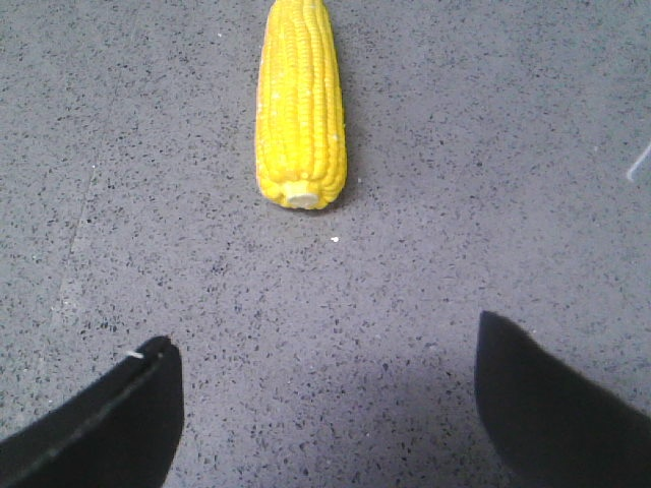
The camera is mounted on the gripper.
Would you say the end effector should go up or down, in its camera view, to point directly at the corn at <299, 116>?
Answer: Up.
